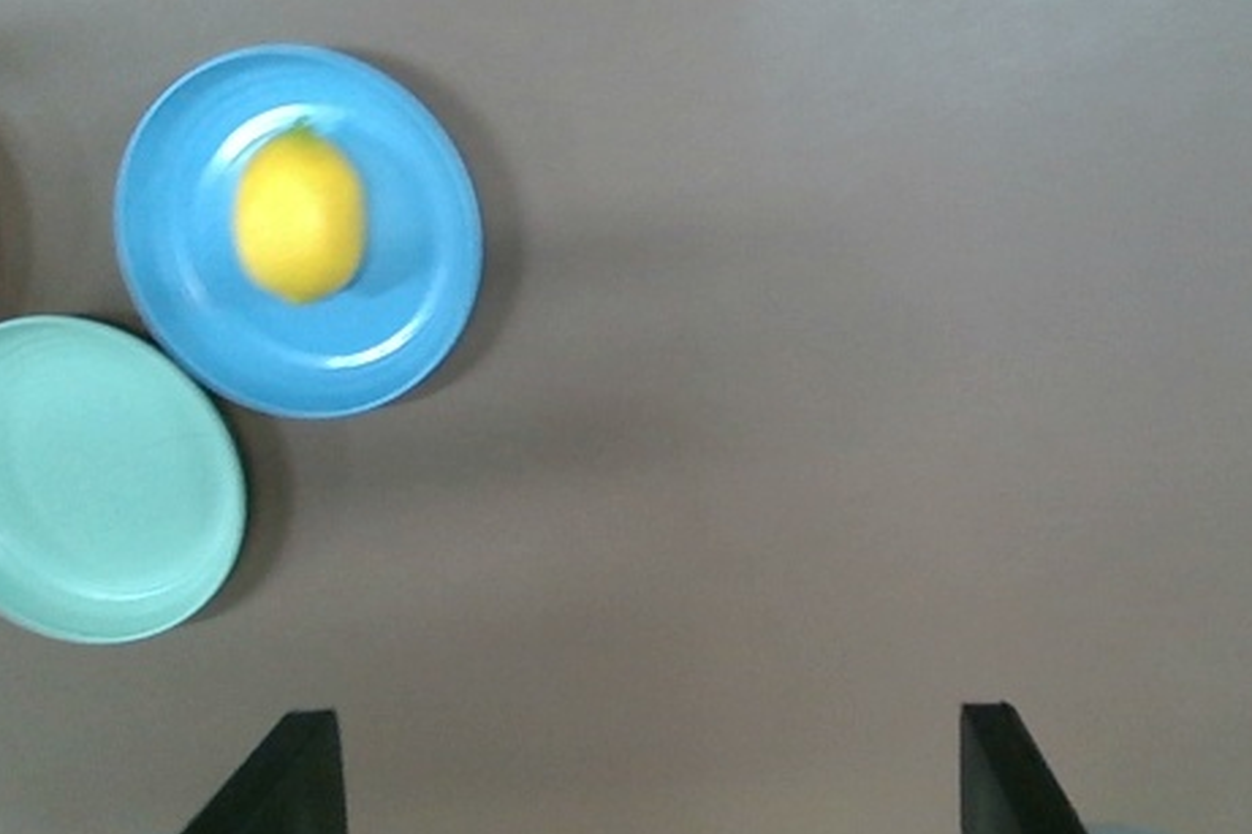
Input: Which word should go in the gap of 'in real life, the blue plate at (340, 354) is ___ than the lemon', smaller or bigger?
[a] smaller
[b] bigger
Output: b
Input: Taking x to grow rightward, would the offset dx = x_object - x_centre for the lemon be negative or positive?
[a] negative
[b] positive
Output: a
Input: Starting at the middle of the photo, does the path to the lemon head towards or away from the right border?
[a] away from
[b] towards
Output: a
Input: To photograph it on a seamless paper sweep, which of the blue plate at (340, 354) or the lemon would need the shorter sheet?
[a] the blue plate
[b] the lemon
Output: b
